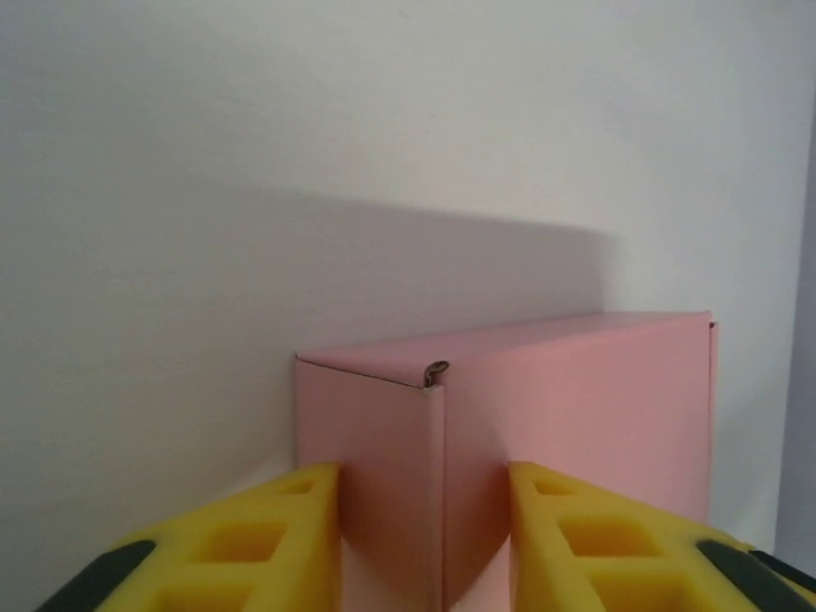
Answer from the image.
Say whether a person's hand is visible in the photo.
no
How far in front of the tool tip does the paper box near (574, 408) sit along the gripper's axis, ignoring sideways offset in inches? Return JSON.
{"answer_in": 0.7}
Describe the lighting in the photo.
dim, with soft shadows
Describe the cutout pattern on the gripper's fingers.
rows of angular openings
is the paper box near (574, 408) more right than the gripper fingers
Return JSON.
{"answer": true}
